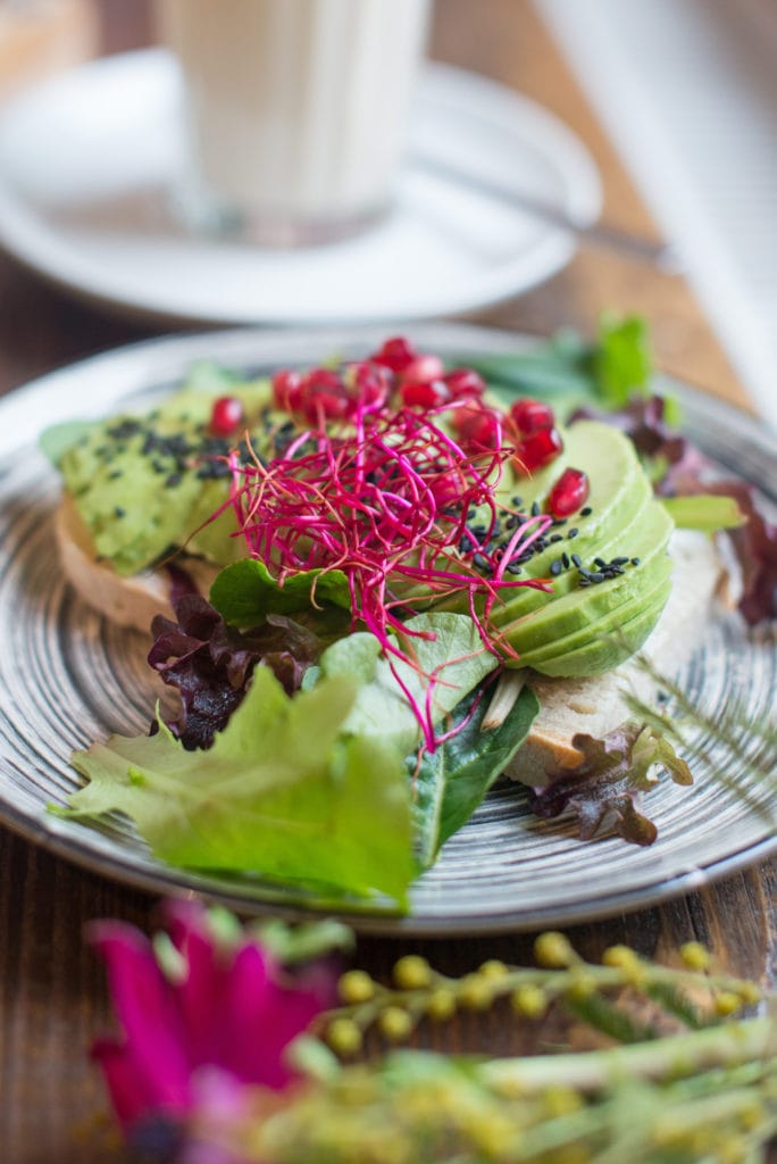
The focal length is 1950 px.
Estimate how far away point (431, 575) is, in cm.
48.8
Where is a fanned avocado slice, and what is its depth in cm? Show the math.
Position in the image: (595, 593)
Edge pixels: (516, 649), (671, 530)
Size in the image = sqrt((671 - 516)^2 + (649 - 530)^2) = 195 px
Real size ≈ 4.8 cm
Depth = focal length * real size / size in the image = 1950 * 4.8 / 195 = 48.0 cm
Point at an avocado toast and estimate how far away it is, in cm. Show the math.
Position in the image: (426, 528)
Edge pixels: (72, 504), (668, 588)
Size in the image = sqrt((668 - 72)^2 + (588 - 504)^2) = 602 px
Real size ≈ 15.5 cm
Depth = focal length * real size / size in the image = 1950 * 15.5 / 602 = 50.2 cm
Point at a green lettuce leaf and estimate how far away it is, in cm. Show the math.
Position in the image: (264, 793)
Edge pixels: (72, 763), (407, 808)
Size in the image = sqrt((407 - 72)^2 + (808 - 763)^2) = 338 px
Real size ≈ 7.4 cm
Depth = focal length * real size / size in the image = 1950 * 7.4 / 338 = 42.7 cm
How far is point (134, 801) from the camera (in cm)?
44.3
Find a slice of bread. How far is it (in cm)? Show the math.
Position in the image: (553, 692)
Edge pixels: (69, 581), (675, 670)
Size in the image = sqrt((675 - 69)^2 + (670 - 581)^2) = 613 px
Real size ≈ 16.4 cm
Depth = focal length * real size / size in the image = 1950 * 16.4 / 613 = 52.2 cm
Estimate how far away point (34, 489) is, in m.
0.571
